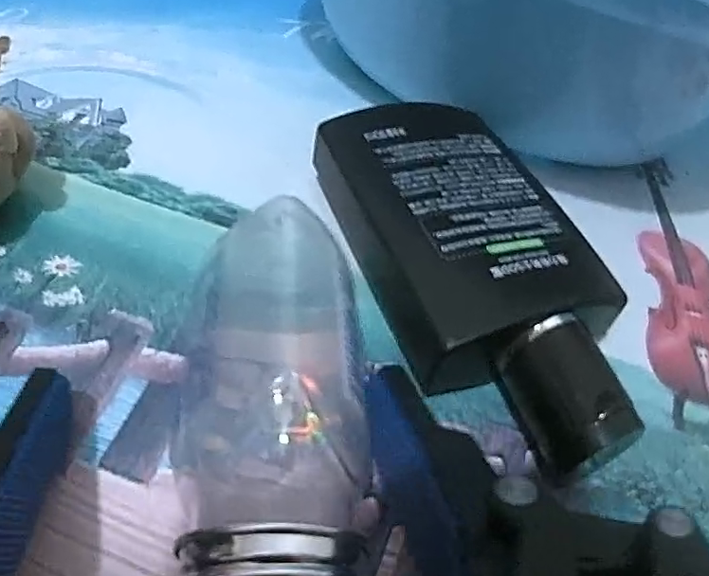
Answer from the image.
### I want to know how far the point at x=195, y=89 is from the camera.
The depth is 22.3cm.

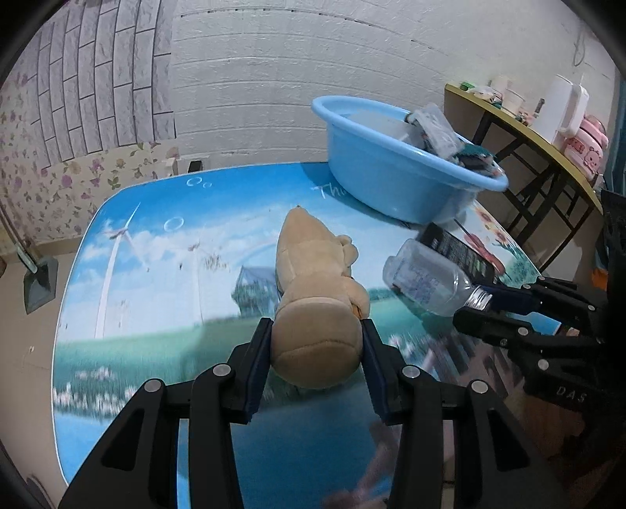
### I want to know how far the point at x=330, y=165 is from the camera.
The depth is 26.2cm.

